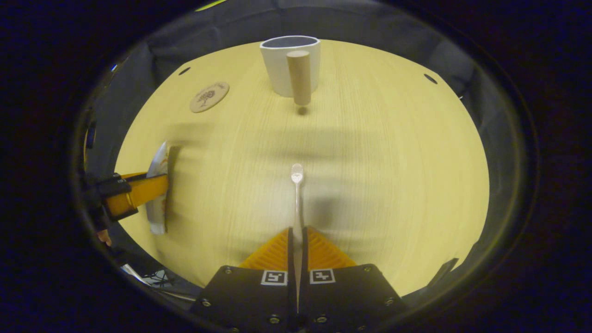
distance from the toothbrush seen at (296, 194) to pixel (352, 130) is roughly 0.118 metres
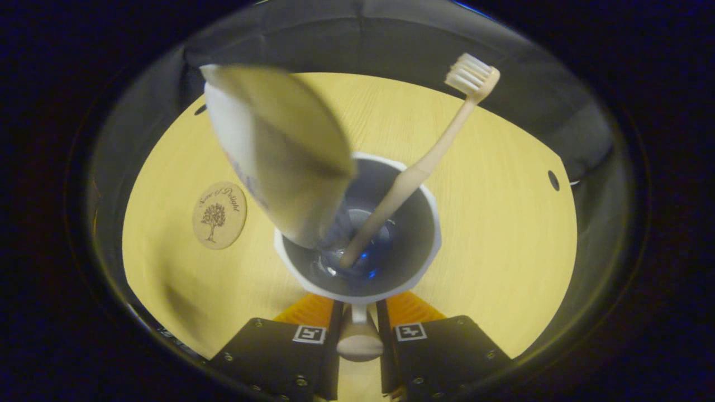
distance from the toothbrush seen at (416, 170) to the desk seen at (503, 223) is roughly 0.201 metres
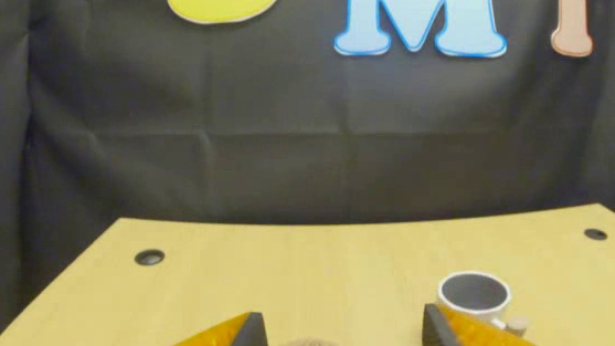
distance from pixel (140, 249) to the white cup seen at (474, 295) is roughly 0.575 metres
